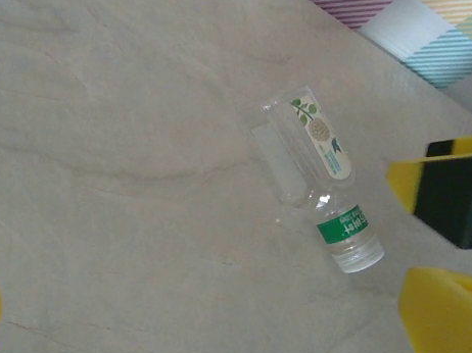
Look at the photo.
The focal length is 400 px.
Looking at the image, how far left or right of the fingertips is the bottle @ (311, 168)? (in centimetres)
right 9.7 centimetres
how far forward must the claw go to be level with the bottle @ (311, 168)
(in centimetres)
22.3 centimetres
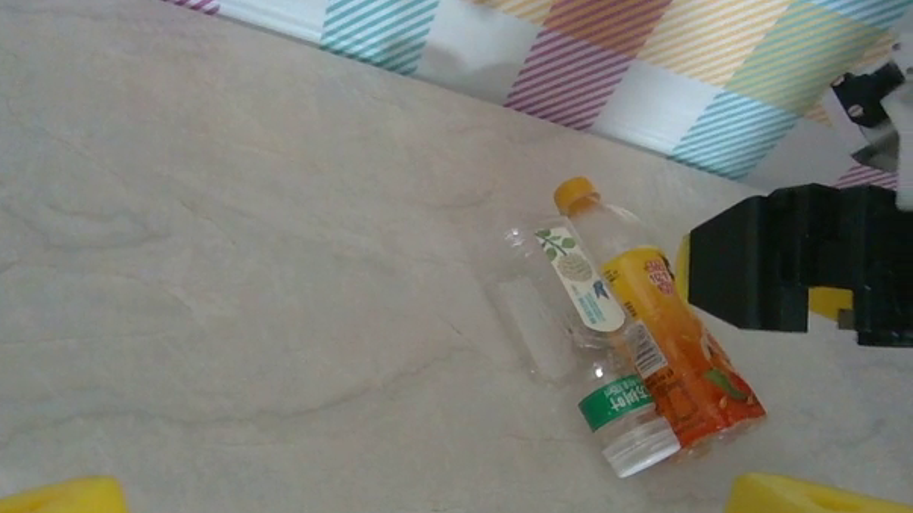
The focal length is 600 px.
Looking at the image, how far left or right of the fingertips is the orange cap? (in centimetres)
right 11.3 centimetres
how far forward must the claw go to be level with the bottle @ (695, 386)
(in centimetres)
21.3 centimetres
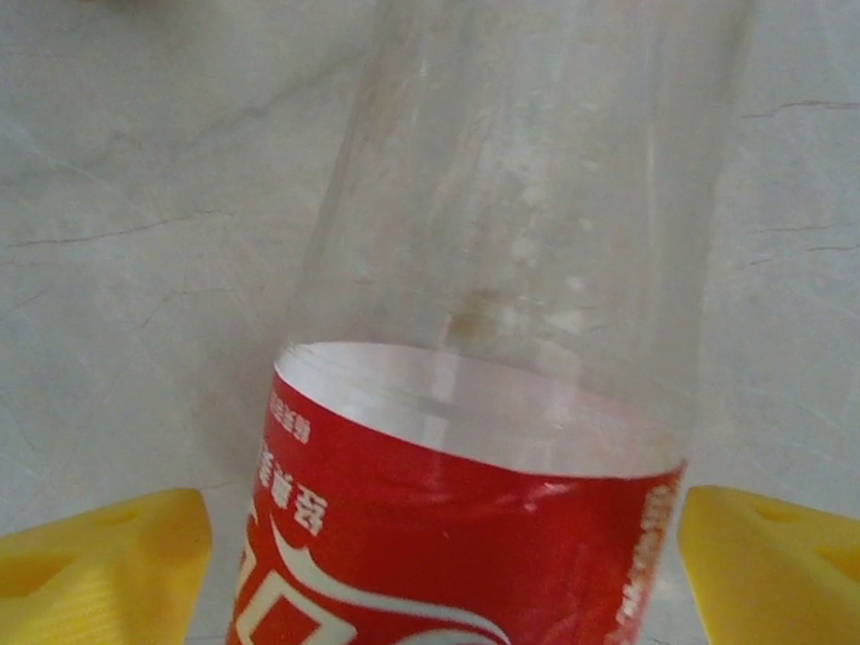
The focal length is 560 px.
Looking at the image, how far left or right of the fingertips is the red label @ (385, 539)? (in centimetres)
left 0.7 centimetres
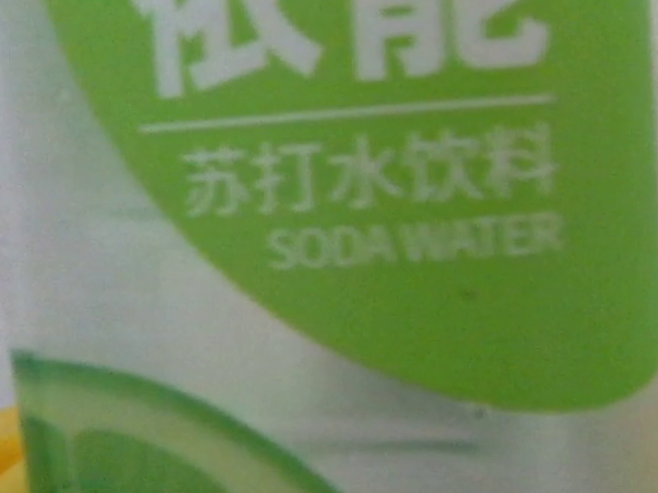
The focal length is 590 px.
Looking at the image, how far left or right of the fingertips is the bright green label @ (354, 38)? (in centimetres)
left 0.7 centimetres
